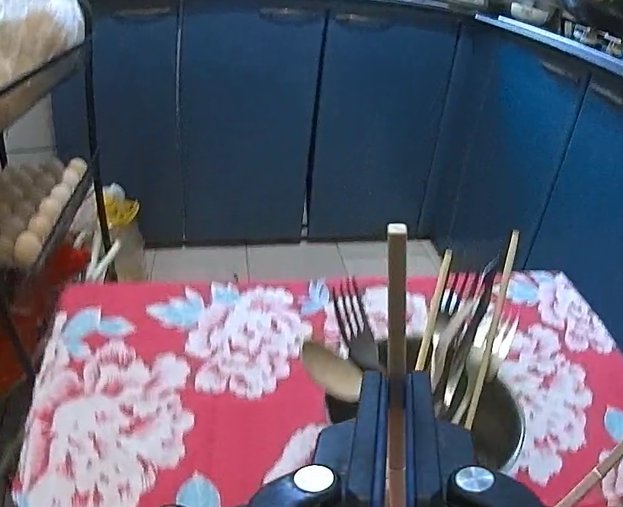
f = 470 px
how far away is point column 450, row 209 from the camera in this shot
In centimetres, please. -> 140.4 cm.
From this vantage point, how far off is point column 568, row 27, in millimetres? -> 1014 mm.
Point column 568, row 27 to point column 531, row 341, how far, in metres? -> 1.027 m.
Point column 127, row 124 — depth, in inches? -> 46.7 in.
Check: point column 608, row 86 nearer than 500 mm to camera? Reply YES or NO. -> NO.
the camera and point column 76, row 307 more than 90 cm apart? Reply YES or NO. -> NO.
